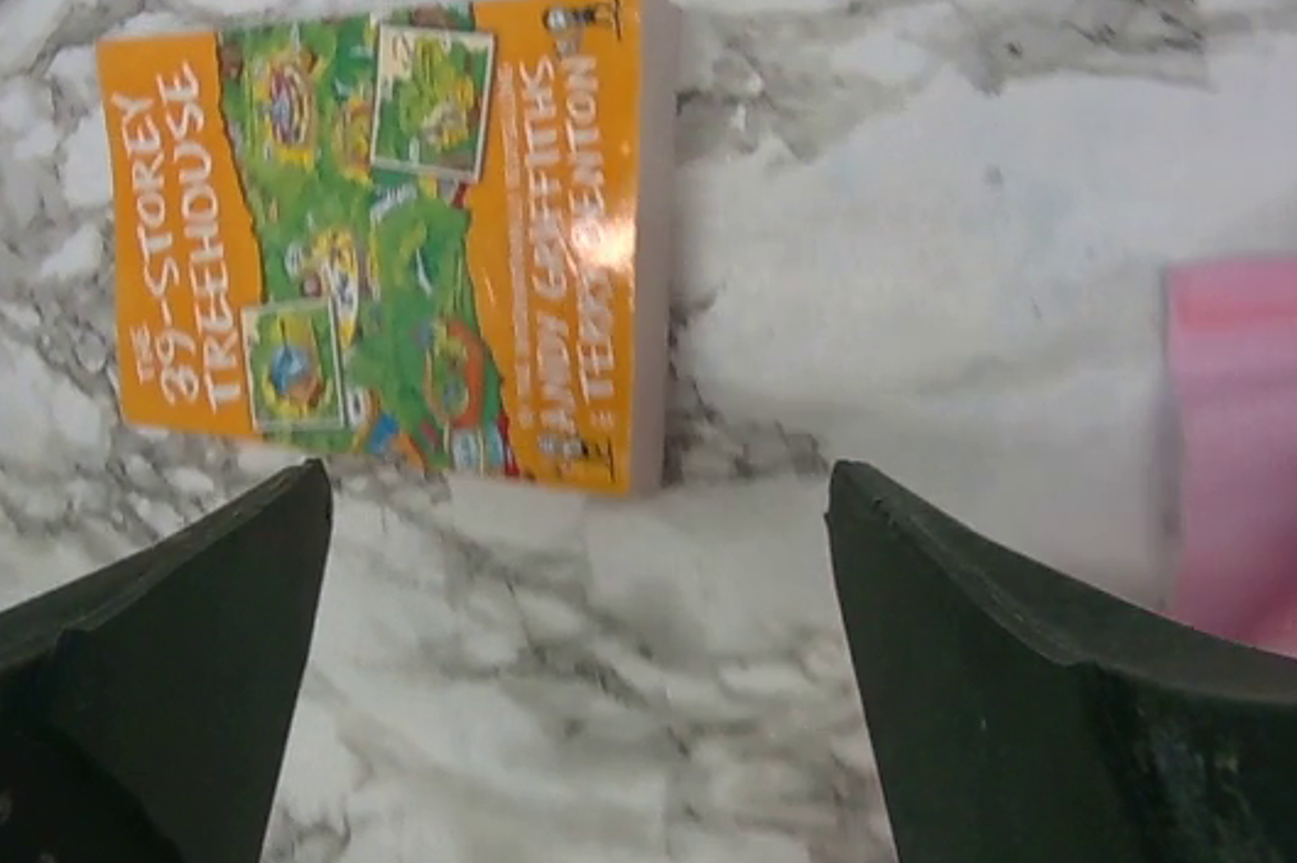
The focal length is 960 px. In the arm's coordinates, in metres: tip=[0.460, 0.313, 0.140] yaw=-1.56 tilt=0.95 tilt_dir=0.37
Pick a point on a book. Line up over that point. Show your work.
Book: pixel (395, 214)
Spot straight below the gripper: (791, 432)
Offset right in the image: about -0.106 m
Offset up in the image: about 0.062 m
Image right, in the arm's axes = (cos(yaw), sin(yaw)) = (cos(-1.56), sin(-1.56)) = (0.011, -1.000)
Image up, in the arm's axes = (-sin(yaw), cos(yaw)) = (1.000, 0.011)
Move = offset right * image right + offset up * image up = -0.106 * (0.011, -1.000) + 0.062 * (1.000, 0.011) = (0.061, 0.107) m
Goal = tip + move = (0.460, 0.313) + (0.061, 0.107) = (0.521, 0.420) m
Length of the move = sqrt(0.061^2 + 0.107^2) = 0.123 m
Lined up before moving (within 0.02 m)? 0.123 >= 0.02, so no
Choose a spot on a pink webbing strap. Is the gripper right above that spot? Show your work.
Pink webbing strap: pixel (1251, 410)
Spot straight below the gripper: (791, 432)
Offset right in the image: about 0.102 m
Offset up in the image: about 0.007 m
Image right, in the arm's axes = (cos(yaw), sin(yaw)) = (cos(-1.56), sin(-1.56)) = (0.011, -1.000)
Image up, in the arm's axes = (-sin(yaw), cos(yaw)) = (1.000, 0.011)
Move = offset right * image right + offset up * image up = 0.102 * (0.011, -1.000) + 0.007 * (1.000, 0.011) = (0.008, -0.102) m
Goal = tip + move = (0.460, 0.313) + (0.008, -0.102) = (0.468, 0.211) m
Length of the move = sqrt(0.008^2 + (-0.102)^2) = 0.102 m
Lined up (within 0.02 m)? 0.102 >= 0.02, so no
